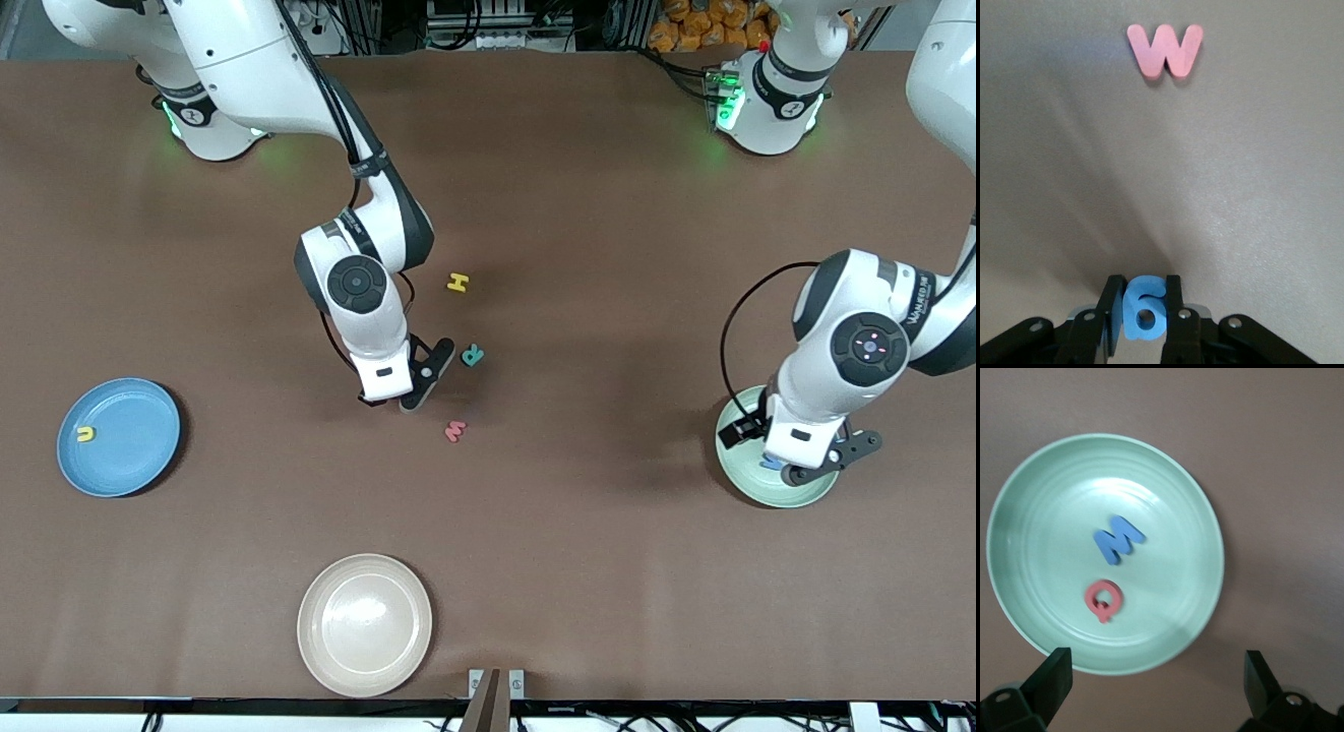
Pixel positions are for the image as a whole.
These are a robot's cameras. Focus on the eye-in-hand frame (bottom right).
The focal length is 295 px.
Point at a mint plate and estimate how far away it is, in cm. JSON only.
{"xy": [1039, 504], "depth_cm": 25.4}
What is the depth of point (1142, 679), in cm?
27.8
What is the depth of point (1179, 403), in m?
0.24
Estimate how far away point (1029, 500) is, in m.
0.25
